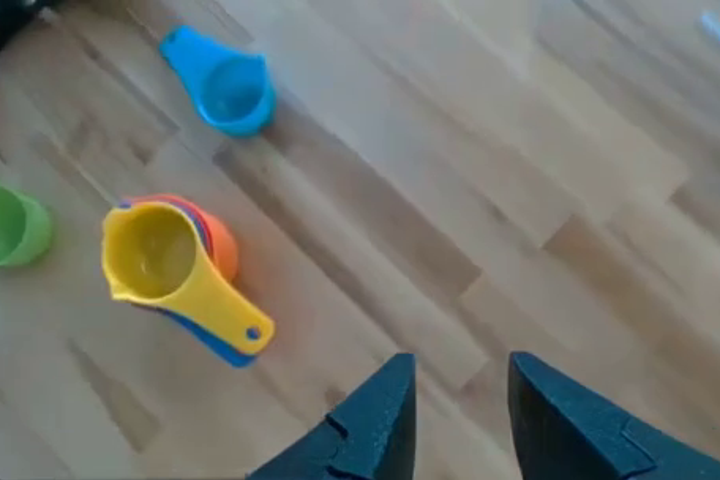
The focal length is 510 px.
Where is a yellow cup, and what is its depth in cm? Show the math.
Position in the image: (161, 273)
Endpoints: (113, 210), (236, 364)
Size in the image = √((236 − 113)² + (364 − 210)²) = 197 px
True size ≈ 14.0 cm
Depth = focal length × true size ÷ size in the image = 510 × 14.0 ÷ 197 = 36.2 cm
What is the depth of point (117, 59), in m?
0.45
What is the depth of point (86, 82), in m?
0.45
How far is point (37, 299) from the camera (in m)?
0.43
